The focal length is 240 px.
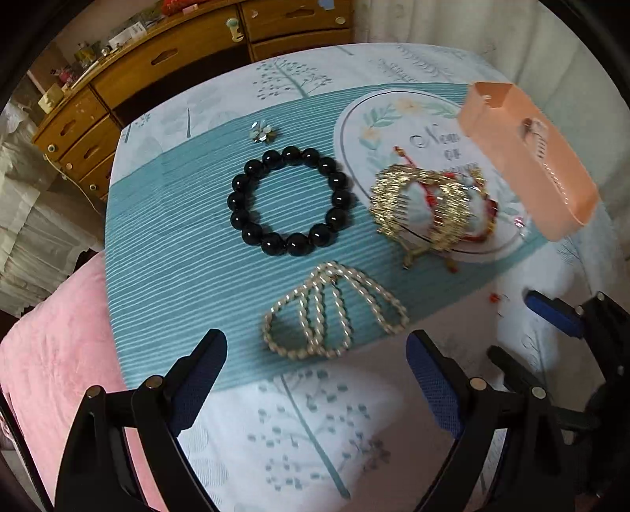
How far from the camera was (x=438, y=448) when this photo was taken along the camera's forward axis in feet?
0.379

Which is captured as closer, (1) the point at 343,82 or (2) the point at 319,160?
(2) the point at 319,160

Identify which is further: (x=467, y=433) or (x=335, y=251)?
(x=335, y=251)

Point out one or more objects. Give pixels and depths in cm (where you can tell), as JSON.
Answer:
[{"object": "gold hair comb", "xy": [425, 205], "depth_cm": 16.4}, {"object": "small flower brooch", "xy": [264, 132], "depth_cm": 18.0}, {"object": "pearl bracelet", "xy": [335, 311]}, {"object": "black bead bracelet", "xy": [289, 201]}, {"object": "cloth-covered table", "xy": [315, 433], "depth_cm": 12.6}, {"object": "pink blanket", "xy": [59, 355]}]

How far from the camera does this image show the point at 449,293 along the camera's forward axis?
0.145 meters

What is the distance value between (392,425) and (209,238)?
0.181 metres

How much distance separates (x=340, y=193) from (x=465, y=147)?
146 millimetres

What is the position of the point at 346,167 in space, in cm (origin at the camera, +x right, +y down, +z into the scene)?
(2.5, -7.7, 17.6)

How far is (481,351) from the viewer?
132 millimetres

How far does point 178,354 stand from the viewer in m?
0.144

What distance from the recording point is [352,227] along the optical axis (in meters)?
0.162

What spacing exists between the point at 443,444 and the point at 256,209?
0.712 feet

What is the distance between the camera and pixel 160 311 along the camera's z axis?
15.3 centimetres

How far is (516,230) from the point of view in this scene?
155 mm

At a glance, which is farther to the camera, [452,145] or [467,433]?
[452,145]

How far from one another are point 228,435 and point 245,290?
10.2 centimetres

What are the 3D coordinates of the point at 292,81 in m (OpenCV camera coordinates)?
(-0.025, -0.212, 0.217)

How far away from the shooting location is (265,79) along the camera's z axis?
0.223 meters
